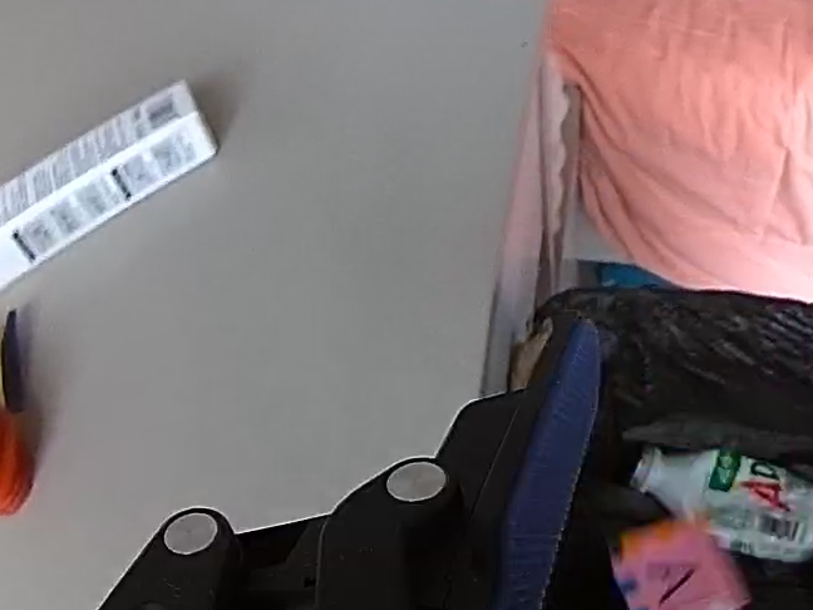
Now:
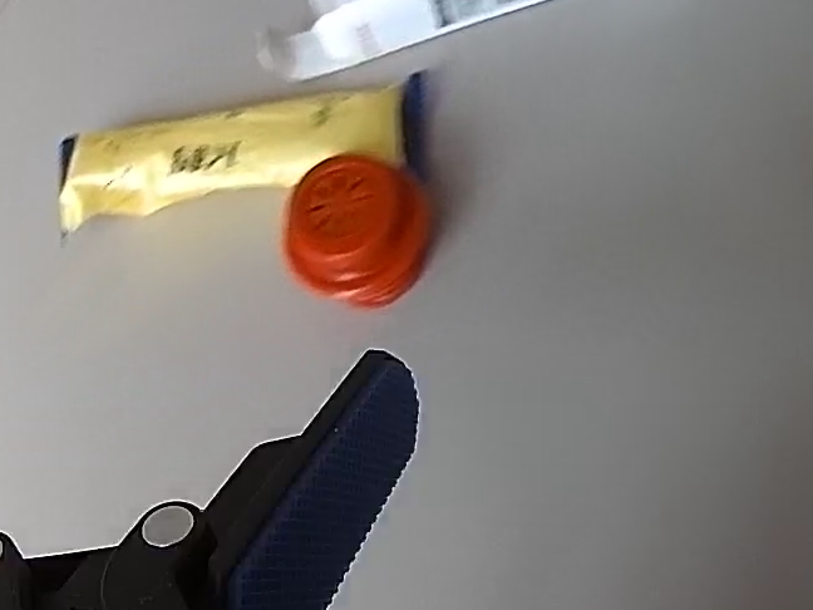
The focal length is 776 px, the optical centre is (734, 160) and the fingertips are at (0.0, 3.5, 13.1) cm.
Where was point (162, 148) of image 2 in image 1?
out of view
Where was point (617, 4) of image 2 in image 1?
[158, 216]
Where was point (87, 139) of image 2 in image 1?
out of view
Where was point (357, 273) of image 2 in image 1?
out of view
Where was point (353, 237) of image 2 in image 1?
out of view
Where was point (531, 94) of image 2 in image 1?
[93, 318]
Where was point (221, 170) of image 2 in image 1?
out of view
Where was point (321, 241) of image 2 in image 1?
out of view
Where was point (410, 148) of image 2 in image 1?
[9, 381]
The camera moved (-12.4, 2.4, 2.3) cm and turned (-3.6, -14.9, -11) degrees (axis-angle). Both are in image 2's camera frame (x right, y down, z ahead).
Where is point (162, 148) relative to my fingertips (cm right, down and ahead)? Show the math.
In image 1: out of view, so can't triangulate
Depth ≈ 20.1 cm
Right of the camera ≈ -18.6 cm
Down from the camera ≈ -0.4 cm
From the fingertips = (right, down, depth) − fingertips = (-18.6, -0.4, 20.1) − (0.0, 3.5, 13.1) = (-18.6, -3.9, 7.0) cm
Would closing now pinch that exact spot? no
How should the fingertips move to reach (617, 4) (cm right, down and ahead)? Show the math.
In image 1: (158, 216)
Lens distortion: too large to triangulate
Depth ≈ 28.8 cm
Right of the camera = (x − centre x) × depth ÷ focal length = (617 − 734) × 28.8 ÷ 776 = -4.3 cm
Down from the camera = (y − centre y) × depth ÷ focal length = (4 − 160) × 28.8 ÷ 776 = -5.8 cm
From the fingertips = (right, down, depth) − fingertips = (-4.3, -5.8, 28.8) − (0.0, 3.5, 13.1) = (-4.3, -9.3, 15.7) cm
Would closing now pinch that exact spot? no
